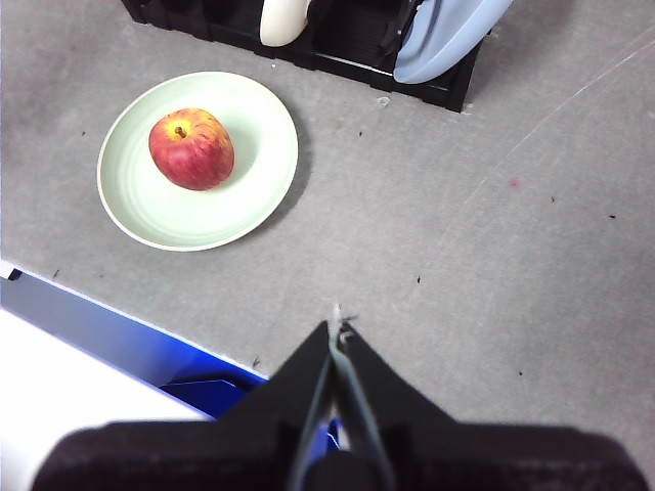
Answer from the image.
how wide would u say the plate located at (169,217) is
Just about 7.8 in.
The apple located at (191,150) is how far from the camera?
Maybe 15.9 in.
For this image, determine the depth of the plate located at (169,217).
17.8 in.
